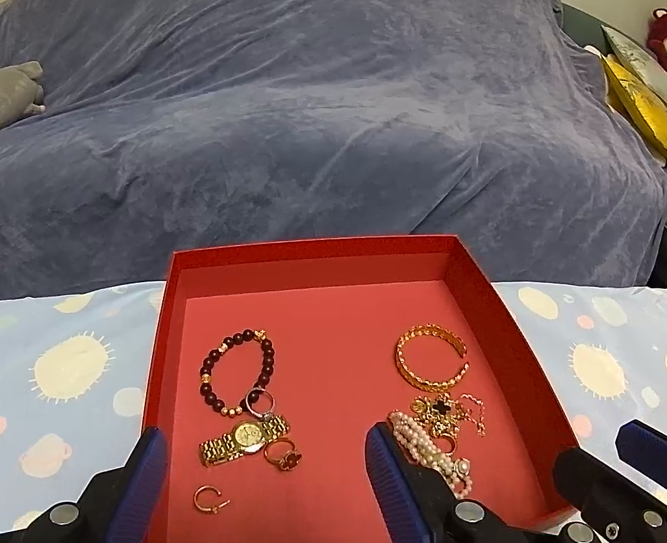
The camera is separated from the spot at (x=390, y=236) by 33.1 centimetres.
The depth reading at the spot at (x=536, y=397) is 23.0 centimetres.
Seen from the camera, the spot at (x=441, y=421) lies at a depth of 24.8 centimetres.
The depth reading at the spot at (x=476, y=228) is 79.8 centimetres.
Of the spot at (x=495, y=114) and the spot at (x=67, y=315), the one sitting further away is the spot at (x=495, y=114).
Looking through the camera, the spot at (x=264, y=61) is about 94.1 centimetres away.
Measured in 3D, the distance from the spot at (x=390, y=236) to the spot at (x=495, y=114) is 75.5 centimetres.
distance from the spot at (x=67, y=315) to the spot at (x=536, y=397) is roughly 37.0 centimetres
